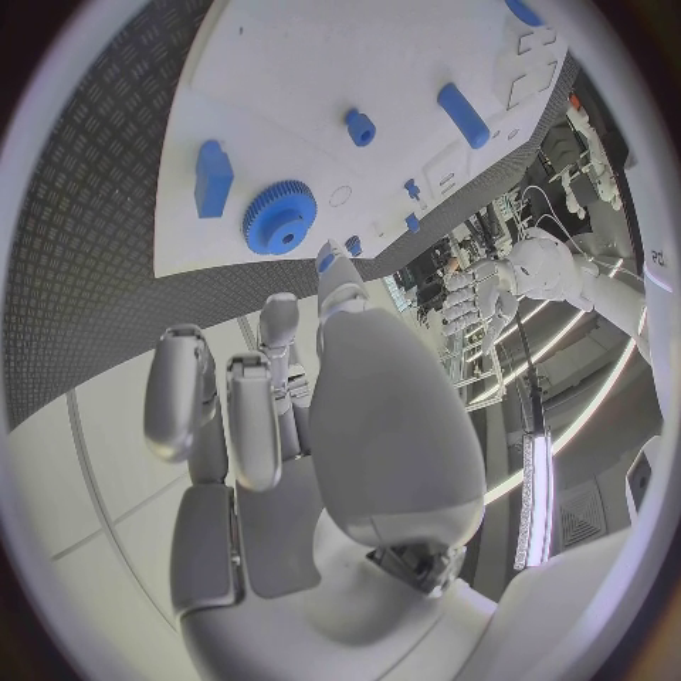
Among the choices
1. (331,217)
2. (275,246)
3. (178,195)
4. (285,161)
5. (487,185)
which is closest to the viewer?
(178,195)

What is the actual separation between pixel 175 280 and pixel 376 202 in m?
0.220

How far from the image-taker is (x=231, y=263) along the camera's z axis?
16.1cm

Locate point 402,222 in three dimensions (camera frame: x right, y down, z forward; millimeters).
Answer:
(118, -165, 299)

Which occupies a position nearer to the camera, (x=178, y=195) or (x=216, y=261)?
(x=178, y=195)

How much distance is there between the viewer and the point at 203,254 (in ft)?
0.413

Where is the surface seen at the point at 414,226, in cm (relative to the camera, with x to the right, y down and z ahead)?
(13.7, -15.6, 28.8)

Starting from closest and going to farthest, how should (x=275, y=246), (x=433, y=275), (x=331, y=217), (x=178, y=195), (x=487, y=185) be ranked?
(x=178, y=195) → (x=275, y=246) → (x=331, y=217) → (x=487, y=185) → (x=433, y=275)

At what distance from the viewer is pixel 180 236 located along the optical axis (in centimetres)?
9.5

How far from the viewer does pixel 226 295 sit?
20.8cm

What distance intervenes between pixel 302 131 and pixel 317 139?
0.013 meters

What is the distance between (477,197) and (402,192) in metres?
0.358

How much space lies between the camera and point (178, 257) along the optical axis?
0.108 meters

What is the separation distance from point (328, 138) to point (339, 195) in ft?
0.213

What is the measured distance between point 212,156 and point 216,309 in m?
0.188

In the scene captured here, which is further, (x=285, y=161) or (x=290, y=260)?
(x=290, y=260)

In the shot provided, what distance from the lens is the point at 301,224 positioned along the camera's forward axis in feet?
0.440

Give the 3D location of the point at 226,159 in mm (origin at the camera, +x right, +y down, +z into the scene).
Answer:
(-50, -67, 65)

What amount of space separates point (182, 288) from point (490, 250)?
997 millimetres

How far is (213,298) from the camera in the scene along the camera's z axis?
19.4 centimetres

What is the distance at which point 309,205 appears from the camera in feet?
0.431

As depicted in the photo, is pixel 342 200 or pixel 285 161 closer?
pixel 285 161

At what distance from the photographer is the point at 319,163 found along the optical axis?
0.115 metres
